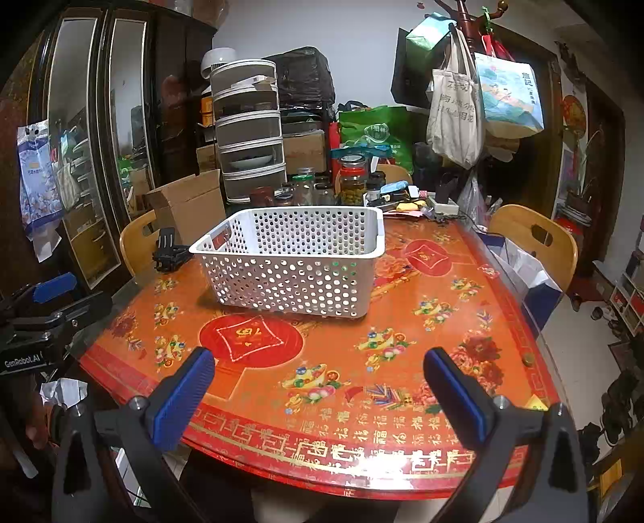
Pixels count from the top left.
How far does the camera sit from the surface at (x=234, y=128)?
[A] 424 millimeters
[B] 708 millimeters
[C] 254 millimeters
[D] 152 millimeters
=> [B] 708 millimeters
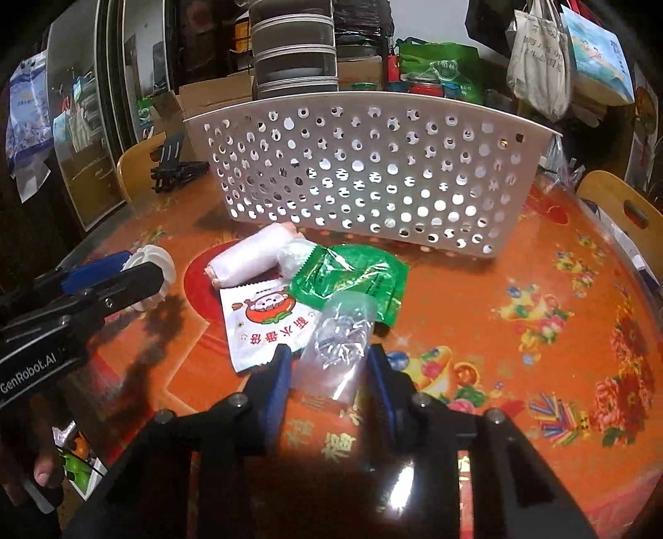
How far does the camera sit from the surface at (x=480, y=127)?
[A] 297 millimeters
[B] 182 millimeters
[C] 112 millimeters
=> [C] 112 millimeters
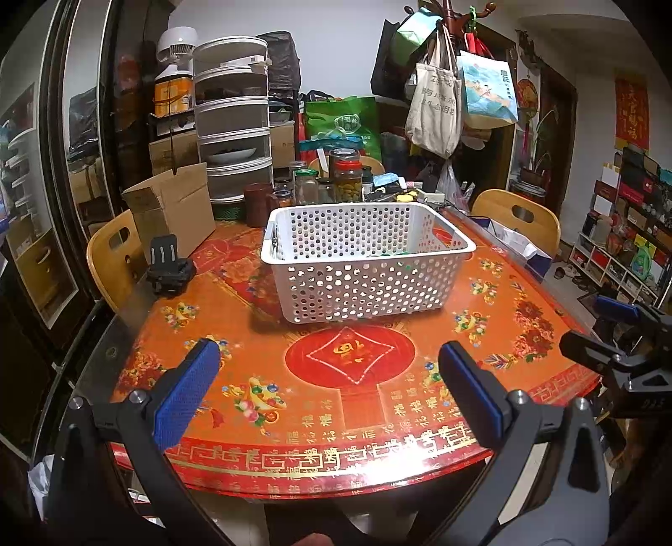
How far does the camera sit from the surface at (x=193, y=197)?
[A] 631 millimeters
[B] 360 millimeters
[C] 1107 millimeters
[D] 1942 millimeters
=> [A] 631 millimeters
